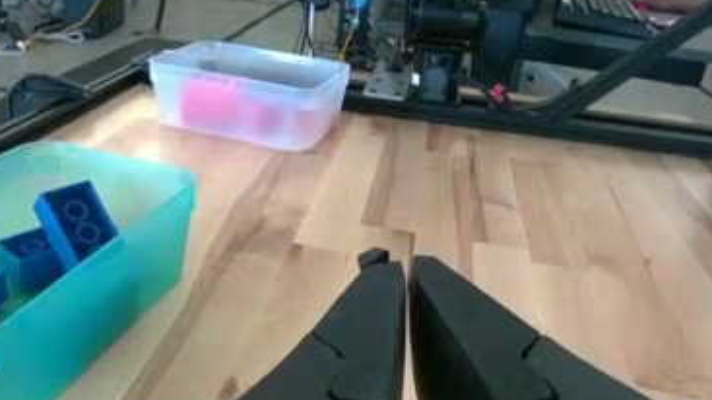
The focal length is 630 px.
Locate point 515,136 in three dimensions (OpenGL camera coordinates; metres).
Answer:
(0.135, 0.054, -0.533)

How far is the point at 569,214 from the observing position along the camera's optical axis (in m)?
0.429

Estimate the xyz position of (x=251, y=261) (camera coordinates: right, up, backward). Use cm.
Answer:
(-6.0, -3.5, -36.3)

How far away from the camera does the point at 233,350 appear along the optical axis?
0.990ft

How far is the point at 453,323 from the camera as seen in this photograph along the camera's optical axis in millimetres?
80

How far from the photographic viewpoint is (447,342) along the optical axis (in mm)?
79

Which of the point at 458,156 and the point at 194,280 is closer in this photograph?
the point at 194,280

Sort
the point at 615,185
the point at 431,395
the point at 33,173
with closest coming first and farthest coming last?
the point at 431,395 → the point at 33,173 → the point at 615,185

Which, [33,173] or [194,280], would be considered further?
[33,173]

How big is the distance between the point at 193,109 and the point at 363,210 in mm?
187

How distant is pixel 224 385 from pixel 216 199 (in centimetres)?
16.3

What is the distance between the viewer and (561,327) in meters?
0.331

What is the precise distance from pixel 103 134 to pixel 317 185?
17.9 centimetres

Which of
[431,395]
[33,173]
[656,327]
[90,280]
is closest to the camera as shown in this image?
[431,395]

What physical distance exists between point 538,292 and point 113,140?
32.8 cm

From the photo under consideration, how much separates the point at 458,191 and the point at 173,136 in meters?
0.224

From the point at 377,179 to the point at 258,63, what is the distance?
218 millimetres

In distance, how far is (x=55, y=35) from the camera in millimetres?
3124

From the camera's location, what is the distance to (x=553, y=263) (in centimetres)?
38.1

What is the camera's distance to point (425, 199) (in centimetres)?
43.5

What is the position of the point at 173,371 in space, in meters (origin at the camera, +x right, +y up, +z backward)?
(-0.083, -0.077, -0.287)

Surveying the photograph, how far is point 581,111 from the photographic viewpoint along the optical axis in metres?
0.555

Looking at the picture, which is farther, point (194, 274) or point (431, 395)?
point (194, 274)
